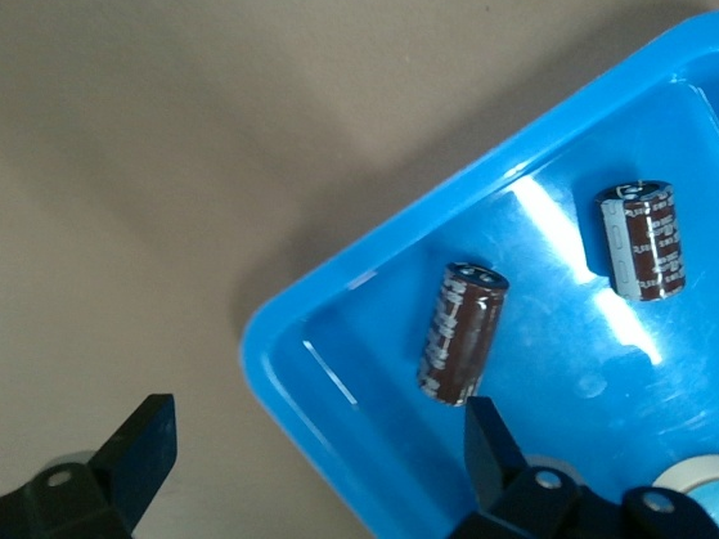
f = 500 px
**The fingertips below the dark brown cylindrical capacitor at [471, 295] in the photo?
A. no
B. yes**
B

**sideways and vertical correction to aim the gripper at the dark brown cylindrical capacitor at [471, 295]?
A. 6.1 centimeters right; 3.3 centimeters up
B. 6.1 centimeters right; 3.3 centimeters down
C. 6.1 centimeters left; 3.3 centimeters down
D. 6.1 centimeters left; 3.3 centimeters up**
A

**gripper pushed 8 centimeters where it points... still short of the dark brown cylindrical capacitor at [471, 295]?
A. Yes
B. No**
B

